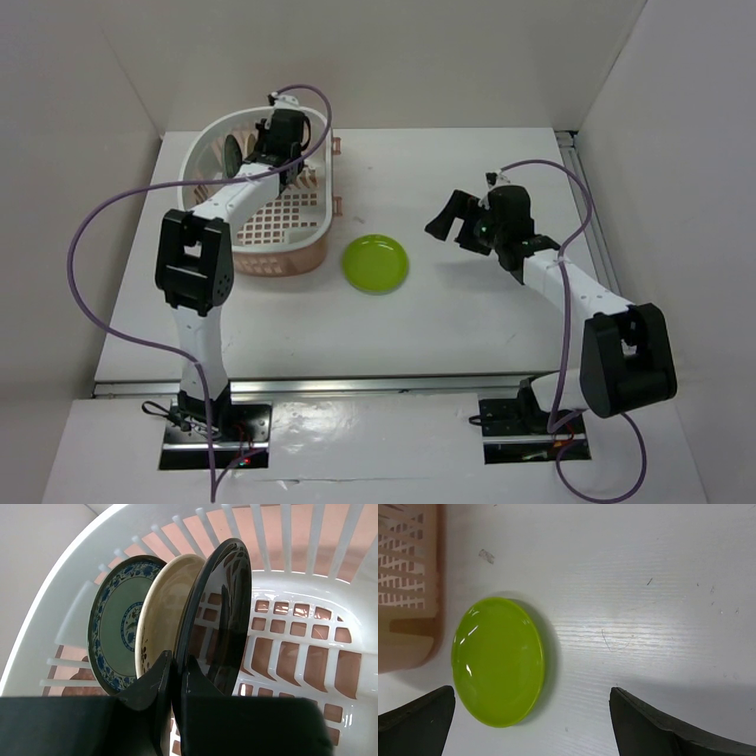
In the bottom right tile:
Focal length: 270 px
- tool tip to the green plate at (x=497, y=660) along axis: 4.9 in
- sideways alignment to the green plate at (x=497, y=660): 1.8 in to the left
